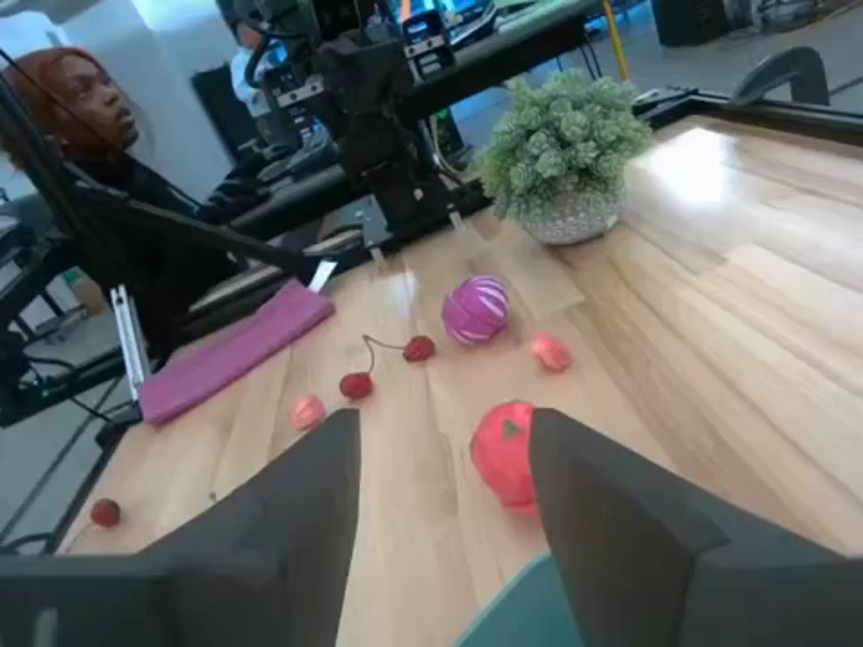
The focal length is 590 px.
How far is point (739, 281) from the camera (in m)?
0.387
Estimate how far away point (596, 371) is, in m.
0.372
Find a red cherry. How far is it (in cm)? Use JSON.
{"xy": [356, 385], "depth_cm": 46.4}
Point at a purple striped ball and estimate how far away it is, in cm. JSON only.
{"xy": [477, 306], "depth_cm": 44.1}
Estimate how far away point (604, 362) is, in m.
0.377
